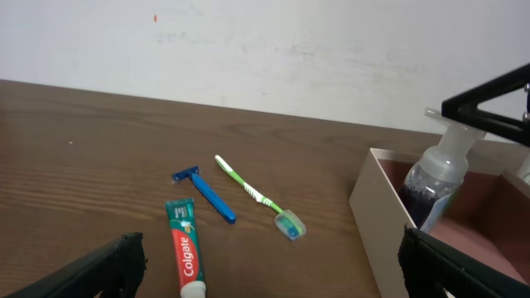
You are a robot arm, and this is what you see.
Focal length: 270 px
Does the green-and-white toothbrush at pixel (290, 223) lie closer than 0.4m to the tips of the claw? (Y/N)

Y

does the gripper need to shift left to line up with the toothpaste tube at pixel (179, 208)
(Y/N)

Y

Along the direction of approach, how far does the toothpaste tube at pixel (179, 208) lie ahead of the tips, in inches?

7

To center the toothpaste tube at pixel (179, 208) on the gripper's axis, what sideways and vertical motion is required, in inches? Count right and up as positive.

[-4, -5]

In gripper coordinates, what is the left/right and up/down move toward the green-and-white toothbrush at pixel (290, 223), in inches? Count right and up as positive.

[1, -6]

